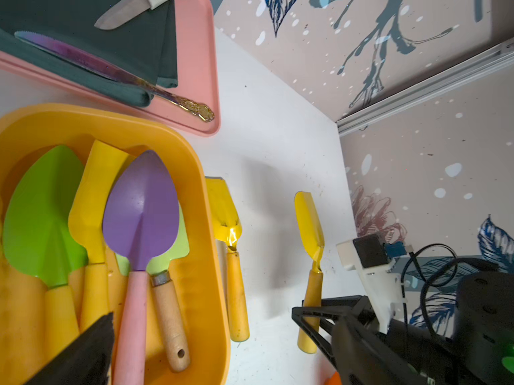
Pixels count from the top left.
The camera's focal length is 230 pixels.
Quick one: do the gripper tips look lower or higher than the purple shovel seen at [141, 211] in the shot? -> Lower
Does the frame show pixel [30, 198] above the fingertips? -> Yep
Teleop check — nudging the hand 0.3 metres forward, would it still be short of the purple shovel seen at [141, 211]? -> Nope
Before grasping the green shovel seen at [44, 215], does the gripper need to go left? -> Yep
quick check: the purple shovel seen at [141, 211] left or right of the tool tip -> Left
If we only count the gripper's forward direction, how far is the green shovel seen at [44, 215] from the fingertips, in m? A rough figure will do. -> Approx. 0.09 metres
